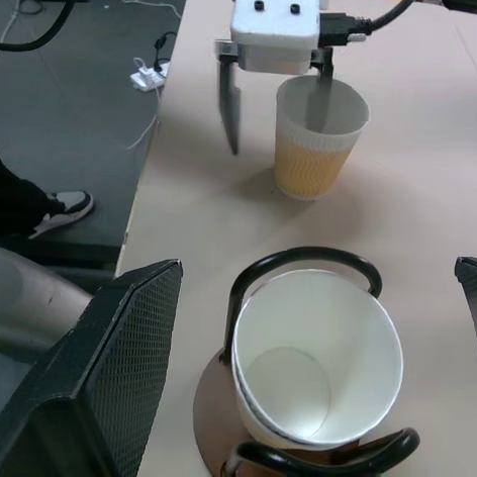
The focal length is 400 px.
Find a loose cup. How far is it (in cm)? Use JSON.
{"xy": [312, 138], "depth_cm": 28.5}
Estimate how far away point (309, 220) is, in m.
0.338
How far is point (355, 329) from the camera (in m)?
0.203
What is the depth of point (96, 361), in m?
0.060
